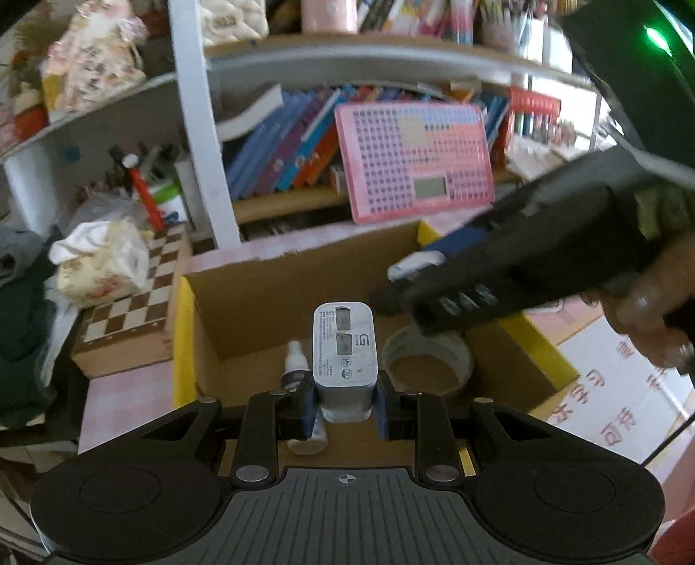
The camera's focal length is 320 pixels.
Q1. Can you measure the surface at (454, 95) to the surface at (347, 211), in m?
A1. ~0.357 m

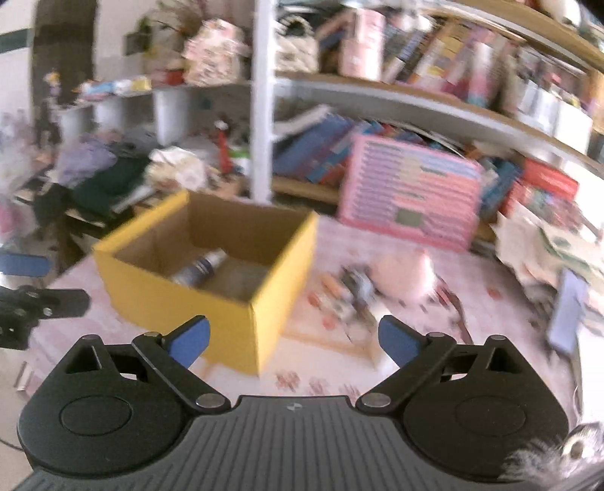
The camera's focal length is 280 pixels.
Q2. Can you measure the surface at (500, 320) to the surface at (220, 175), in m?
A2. ~0.741 m

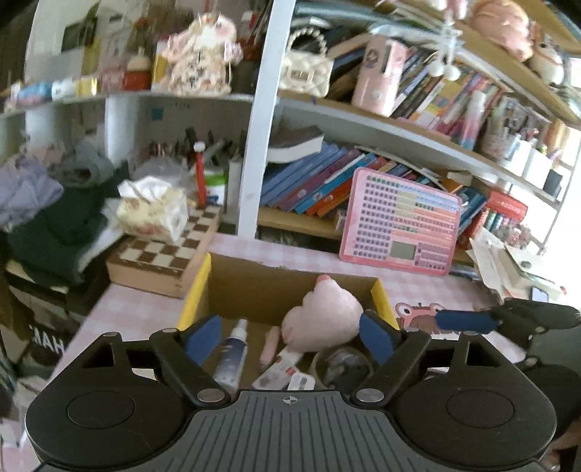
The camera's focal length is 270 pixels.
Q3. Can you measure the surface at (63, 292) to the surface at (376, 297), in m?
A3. ~0.506 m

